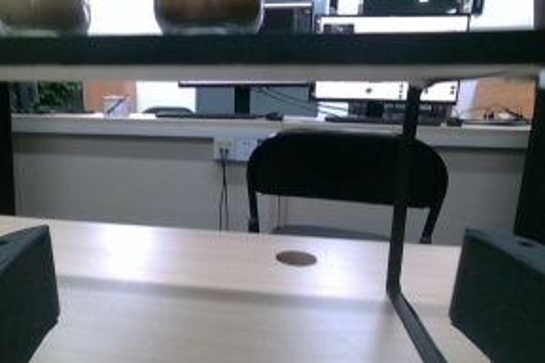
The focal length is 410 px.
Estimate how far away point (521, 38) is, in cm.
17.9
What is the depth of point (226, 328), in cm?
34.6
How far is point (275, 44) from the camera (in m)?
0.193
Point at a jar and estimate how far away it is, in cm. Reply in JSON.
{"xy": [193, 10], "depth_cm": 20.3}
